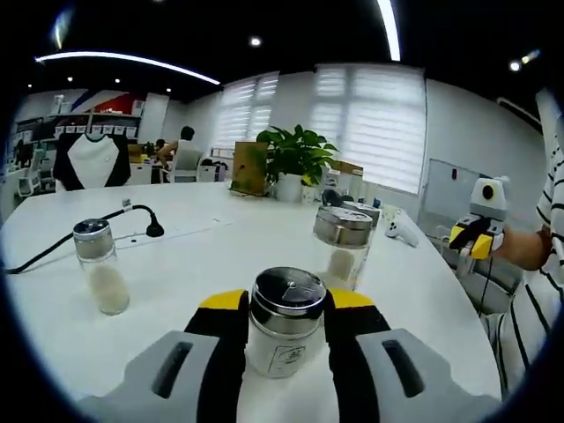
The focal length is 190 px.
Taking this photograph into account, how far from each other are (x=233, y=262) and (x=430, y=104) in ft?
8.90

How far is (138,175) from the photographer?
1.86 m

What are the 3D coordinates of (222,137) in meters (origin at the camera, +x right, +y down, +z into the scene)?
(-1.391, -1.509, 3.552)

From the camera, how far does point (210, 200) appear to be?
61.9 centimetres

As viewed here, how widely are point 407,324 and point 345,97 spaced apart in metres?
2.71

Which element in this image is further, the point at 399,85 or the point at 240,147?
the point at 399,85

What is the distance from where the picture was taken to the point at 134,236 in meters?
0.25

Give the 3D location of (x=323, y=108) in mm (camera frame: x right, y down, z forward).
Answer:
(511, -1438, 2349)

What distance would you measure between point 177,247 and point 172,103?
5.54 meters

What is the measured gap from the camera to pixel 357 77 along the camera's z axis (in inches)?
79.58

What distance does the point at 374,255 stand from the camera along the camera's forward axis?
1.262ft

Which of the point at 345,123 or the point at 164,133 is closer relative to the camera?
the point at 345,123

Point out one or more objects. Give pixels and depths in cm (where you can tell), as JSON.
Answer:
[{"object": "potted plant", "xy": [296, 158], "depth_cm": 79.7}, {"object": "held bottle", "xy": [342, 247], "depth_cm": 14.7}, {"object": "clear seasoning bottle", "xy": [284, 328]}, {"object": "plug", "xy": [154, 231], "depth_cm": 27.3}, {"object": "white table", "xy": [202, 256], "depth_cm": 26.5}]

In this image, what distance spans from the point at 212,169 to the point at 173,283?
3024 mm

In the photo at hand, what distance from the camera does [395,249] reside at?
1.429 ft

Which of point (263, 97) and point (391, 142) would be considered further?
point (263, 97)

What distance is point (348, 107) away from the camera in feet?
7.12

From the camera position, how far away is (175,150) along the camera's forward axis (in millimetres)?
2093
